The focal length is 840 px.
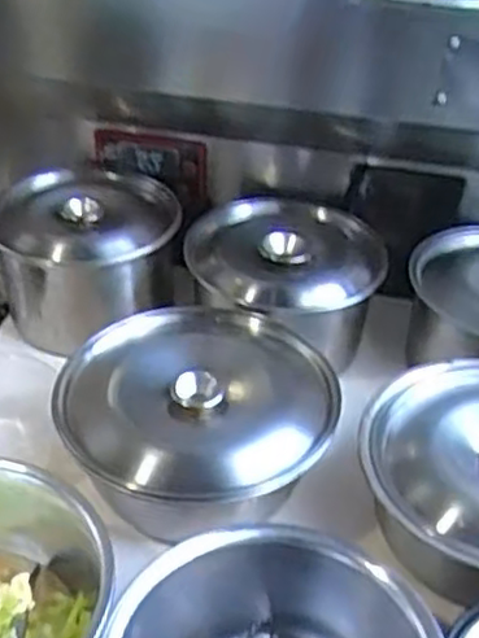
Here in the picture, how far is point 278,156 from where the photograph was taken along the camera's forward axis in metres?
1.002

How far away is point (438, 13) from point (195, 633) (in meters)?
0.566

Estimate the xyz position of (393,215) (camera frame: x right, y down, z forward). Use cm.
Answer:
(17.6, -11.6, 97.8)

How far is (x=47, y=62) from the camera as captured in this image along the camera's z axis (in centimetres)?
93.2

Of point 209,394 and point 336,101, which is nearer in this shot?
point 209,394

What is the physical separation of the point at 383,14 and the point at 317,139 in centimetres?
18.3

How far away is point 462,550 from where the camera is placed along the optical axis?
2.130 feet

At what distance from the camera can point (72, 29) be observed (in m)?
0.878

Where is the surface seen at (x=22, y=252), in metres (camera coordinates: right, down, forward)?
(-0.233, -0.071, 0.910)

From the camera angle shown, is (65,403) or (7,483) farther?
(65,403)

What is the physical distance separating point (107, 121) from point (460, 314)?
0.496 m

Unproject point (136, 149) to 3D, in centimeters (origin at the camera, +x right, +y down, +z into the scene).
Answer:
(-12.9, -21.1, 108.1)

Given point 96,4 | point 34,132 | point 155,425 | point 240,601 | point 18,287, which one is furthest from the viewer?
point 34,132

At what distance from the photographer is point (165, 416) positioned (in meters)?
0.752

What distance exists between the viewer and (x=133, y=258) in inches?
35.75

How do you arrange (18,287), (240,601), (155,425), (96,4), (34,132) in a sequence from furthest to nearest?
1. (34,132)
2. (18,287)
3. (96,4)
4. (155,425)
5. (240,601)

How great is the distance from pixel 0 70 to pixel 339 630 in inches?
25.39

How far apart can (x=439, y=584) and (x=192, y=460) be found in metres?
0.247

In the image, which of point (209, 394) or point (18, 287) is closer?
point (209, 394)

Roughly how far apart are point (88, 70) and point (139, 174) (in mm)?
170

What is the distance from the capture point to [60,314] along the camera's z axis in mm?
962

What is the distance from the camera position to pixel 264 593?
666mm

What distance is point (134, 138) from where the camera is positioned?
1.058 meters
